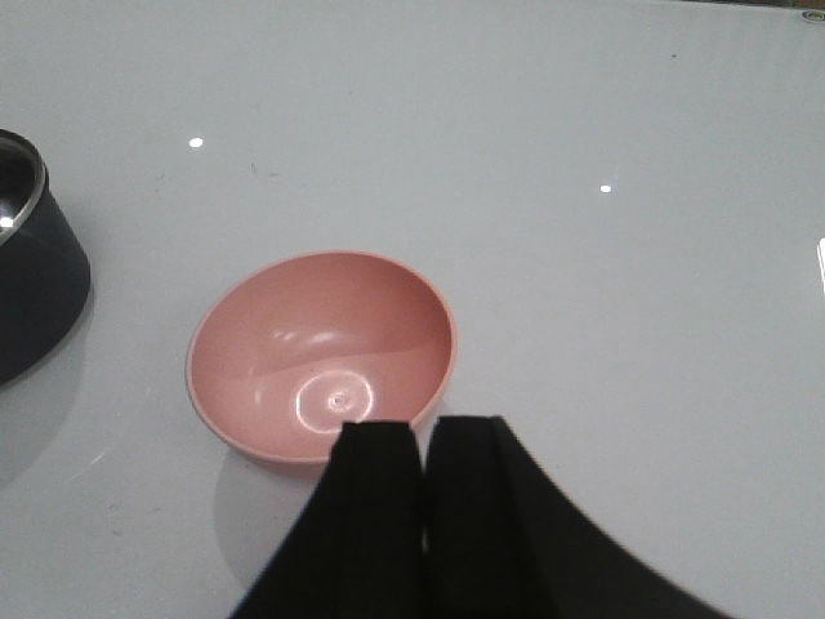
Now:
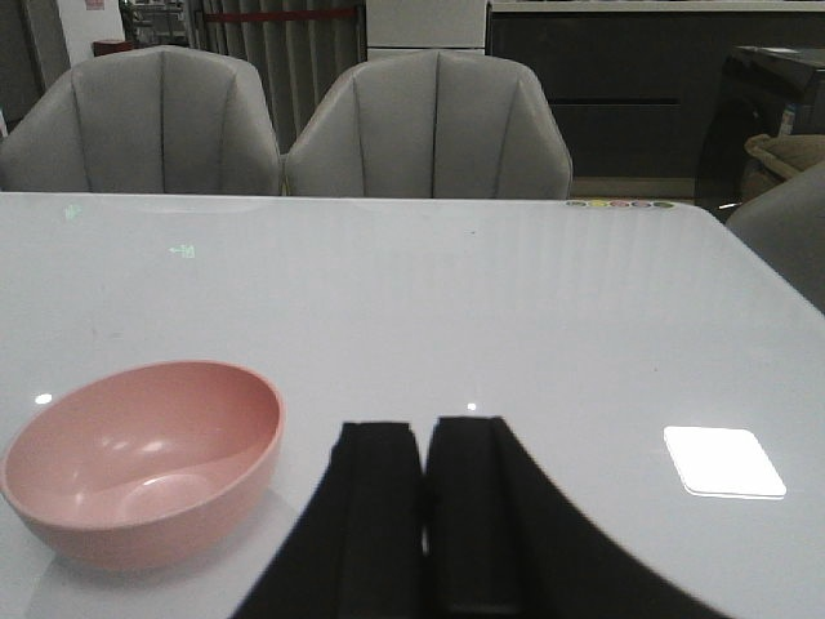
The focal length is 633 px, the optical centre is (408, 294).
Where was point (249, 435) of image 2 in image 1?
[414, 334]
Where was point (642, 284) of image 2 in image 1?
out of view
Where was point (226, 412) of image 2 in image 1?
[390, 306]
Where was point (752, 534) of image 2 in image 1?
out of view
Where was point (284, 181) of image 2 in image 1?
out of view
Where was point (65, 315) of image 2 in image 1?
[223, 143]
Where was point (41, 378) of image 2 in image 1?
[208, 224]
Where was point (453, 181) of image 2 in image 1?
out of view
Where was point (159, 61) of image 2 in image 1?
out of view
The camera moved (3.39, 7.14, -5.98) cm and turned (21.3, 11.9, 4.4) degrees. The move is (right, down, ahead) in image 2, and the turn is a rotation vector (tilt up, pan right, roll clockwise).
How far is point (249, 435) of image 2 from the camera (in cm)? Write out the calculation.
Match in image 1: (414, 334)
Lens distortion: small
With the camera's turn undone = (414, 334) rotated by (-21.3, -11.9, -4.4) degrees = (287, 597)
Shift in y = 597 − 435 = 162 px
Pixels from centre = 597 − 294 = 303 px
Depth = (focal length × move down − pixels from centre × move ahead) / shift = (633 × 7.14 − 303 × (-5.98)) / 162 = (4519.62 − (-1811.94)) / 162 = 6331.56 / 162 = 39.1 cm
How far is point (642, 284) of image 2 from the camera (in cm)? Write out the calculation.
Match in image 1: out of view, so can't triangulate
Depth ≈ 64.4 cm
